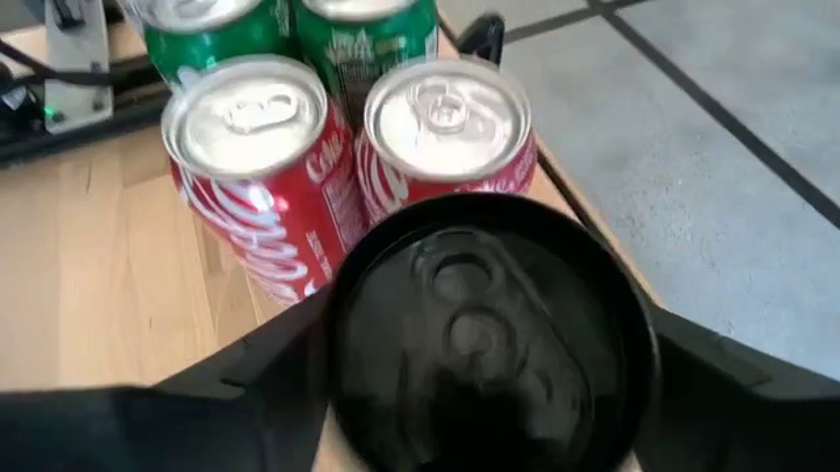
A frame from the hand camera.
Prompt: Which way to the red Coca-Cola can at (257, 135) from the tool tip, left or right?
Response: Left

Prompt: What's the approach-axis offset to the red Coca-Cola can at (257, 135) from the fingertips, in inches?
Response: 1.9 in

